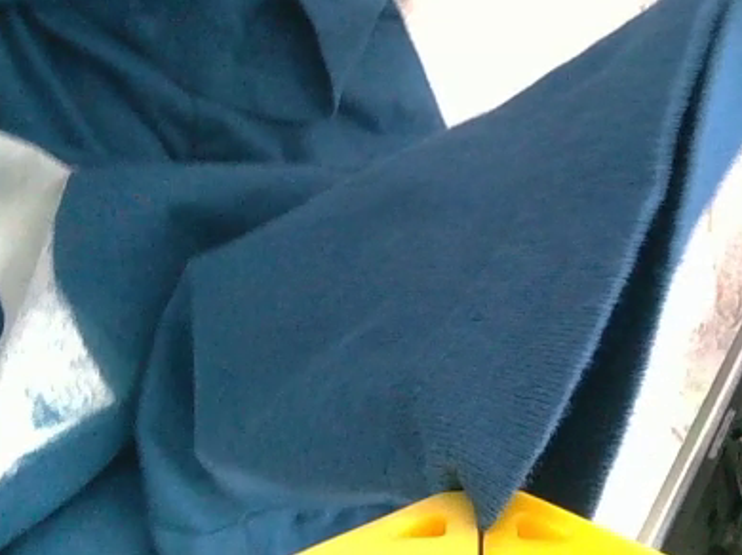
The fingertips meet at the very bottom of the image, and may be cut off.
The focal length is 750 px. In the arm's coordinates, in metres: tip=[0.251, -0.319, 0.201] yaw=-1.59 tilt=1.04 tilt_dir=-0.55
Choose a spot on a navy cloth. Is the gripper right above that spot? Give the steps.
Navy cloth: at (484, 502)
Spot straight below the gripper: (104, 548)
Offset right in the picture ≈ -0.008 m (measured in the arm's xy plane; from this camera angle, the point appears right of the landing spot)
Offset up in the picture ≈ 0.003 m
Picture right, in the arm's axes = (cos(yaw), sin(yaw)) = (cos(-1.59), sin(-1.59)) = (-0.019, -1.000)
Picture up, in the arm's axes = (-sin(yaw), cos(yaw)) = (1.000, -0.019)
Move = offset right * picture right + offset up * picture up = -0.008 * (-0.019, -1.000) + 0.003 * (1.000, -0.019) = (0.003, 0.008) m
Target = tip + move = (0.251, -0.319) + (0.003, 0.008) = (0.254, -0.311) m
Distance to move = sqrt(0.003^2 + 0.008^2) = 0.009 m
Lined up (within 0.02 m)? 0.009 < 0.02, so yes
